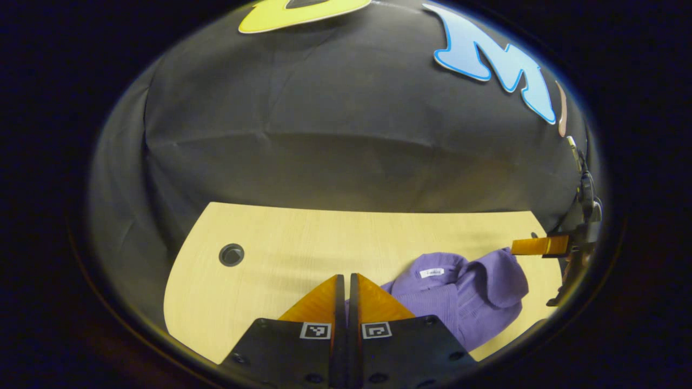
From the viewpoint of this shot, is pixel (362, 89) under 9 centimeters away? -> no
Between pixel (299, 136) and the table seen at (280, 237), how far is it? -> 22.1 centimeters
From the camera's point of view, which is nearer: pixel (246, 135) or the table seen at (280, 237)? -> pixel (246, 135)
What distance is pixel (450, 244) from the camera at? -> 33.1 centimeters
Tell me the distance from the camera to pixel (220, 92). -> 19.6 centimeters
Guess how far pixel (299, 136) is from the lens. -> 27.5 centimeters
